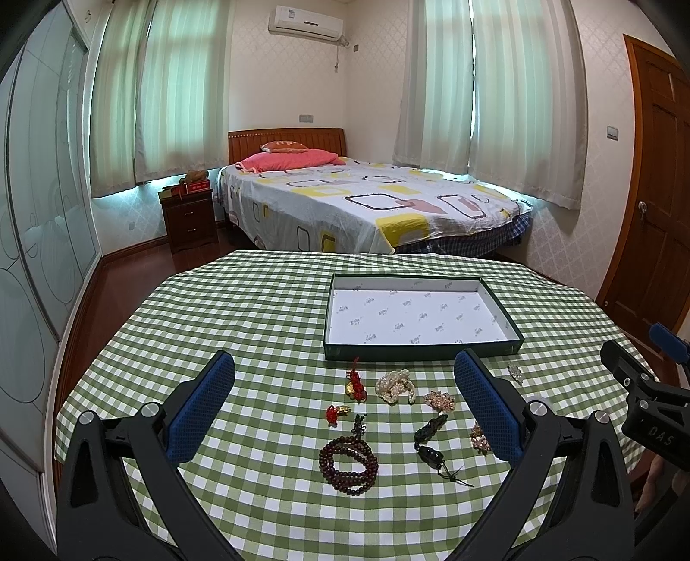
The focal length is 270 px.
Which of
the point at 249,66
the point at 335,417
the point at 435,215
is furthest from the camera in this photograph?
the point at 249,66

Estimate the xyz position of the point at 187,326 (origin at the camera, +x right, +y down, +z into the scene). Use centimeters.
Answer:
(-29.4, 9.1, 42.7)

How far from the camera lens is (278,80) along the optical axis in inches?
83.63

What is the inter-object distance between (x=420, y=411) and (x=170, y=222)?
2.211 meters

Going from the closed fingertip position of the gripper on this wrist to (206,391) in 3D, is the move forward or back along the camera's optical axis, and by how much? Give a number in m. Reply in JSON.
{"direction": "back", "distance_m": 0.047}

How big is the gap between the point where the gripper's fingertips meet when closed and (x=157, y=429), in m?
0.095

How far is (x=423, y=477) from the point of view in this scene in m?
0.218

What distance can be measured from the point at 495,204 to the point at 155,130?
2.614m

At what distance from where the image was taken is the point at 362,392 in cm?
32.3

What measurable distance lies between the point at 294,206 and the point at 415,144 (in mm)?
1505

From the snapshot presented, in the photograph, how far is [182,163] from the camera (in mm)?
1873

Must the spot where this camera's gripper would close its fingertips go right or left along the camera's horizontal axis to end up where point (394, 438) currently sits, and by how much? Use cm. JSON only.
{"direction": "right", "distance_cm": 5.8}

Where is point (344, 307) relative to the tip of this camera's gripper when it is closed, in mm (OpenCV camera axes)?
(-1, 20, 364)

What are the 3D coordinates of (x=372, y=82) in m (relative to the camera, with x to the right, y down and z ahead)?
(0.288, -2.038, 2.216)

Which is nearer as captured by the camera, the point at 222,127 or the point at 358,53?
the point at 222,127

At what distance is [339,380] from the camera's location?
34.9 centimetres

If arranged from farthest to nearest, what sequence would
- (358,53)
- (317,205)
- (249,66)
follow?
(358,53) → (249,66) → (317,205)

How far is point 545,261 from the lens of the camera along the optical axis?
1.497m

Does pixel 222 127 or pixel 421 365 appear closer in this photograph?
pixel 421 365

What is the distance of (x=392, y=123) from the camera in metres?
2.243

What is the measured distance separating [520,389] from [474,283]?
278mm

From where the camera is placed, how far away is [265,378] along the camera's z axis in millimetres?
345

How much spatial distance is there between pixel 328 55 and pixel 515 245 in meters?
2.765

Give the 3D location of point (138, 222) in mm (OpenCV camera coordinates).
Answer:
(-1895, -507, 1857)

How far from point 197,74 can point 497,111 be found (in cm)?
246.3

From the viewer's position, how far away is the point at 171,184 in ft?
6.312

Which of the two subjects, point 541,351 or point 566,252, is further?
point 566,252
